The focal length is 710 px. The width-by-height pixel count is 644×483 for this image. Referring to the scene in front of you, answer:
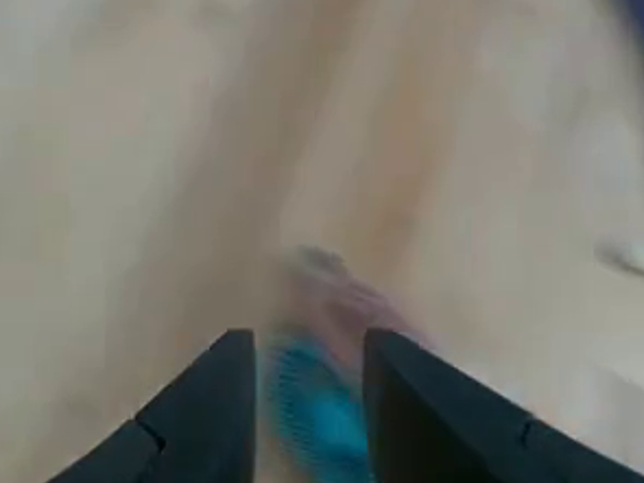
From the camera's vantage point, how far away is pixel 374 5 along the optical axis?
0.265 m

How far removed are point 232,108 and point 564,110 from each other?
0.146 meters

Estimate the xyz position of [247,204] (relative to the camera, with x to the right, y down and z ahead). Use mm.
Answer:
(-23, -11, 216)

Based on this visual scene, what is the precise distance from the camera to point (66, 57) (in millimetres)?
201

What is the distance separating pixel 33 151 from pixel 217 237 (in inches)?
2.25

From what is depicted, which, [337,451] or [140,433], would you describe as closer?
[140,433]

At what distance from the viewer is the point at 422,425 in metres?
0.081

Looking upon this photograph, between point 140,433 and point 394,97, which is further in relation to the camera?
point 394,97

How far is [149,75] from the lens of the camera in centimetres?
21.2

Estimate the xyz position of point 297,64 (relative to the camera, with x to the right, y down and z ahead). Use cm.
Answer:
(-0.9, -6.0, 24.1)

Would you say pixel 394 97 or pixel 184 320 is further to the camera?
pixel 394 97

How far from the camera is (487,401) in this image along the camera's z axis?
0.271 feet

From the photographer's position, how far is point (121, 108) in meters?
0.205

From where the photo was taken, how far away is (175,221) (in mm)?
203

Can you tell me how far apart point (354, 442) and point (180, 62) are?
127 mm

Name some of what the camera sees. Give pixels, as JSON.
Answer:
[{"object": "teal cable", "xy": [315, 438]}]

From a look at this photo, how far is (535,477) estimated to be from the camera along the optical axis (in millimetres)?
65

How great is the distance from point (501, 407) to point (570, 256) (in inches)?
8.15
